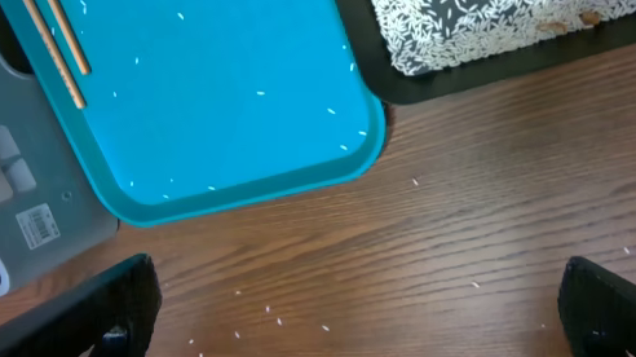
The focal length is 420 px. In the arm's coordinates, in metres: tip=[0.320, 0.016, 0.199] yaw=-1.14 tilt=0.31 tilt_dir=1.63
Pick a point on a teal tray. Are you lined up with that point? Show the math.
Teal tray: at (233, 48)
Spot straight below the gripper: (444, 91)
Gap right in the image ~ -0.161 m
Gap up in the image ~ 0.018 m
Image right, in the arm's axes = (cos(yaw), sin(yaw)) = (cos(-1.14), sin(-1.14)) = (0.418, -0.909)
Image up, in the arm's axes = (-sin(yaw), cos(yaw)) = (0.909, 0.418)
Move = gap right * image right + gap up * image up = -0.161 * (0.418, -0.909) + 0.018 * (0.909, 0.418) = (-0.051, 0.154) m
Target = tip + move = (0.320, 0.016) + (-0.051, 0.154) = (0.269, 0.170) m
Distance to move = sqrt((-0.051)**2 + 0.154**2) = 0.162 m
Lined up (within 0.02 m)? 0.162 >= 0.02, so no
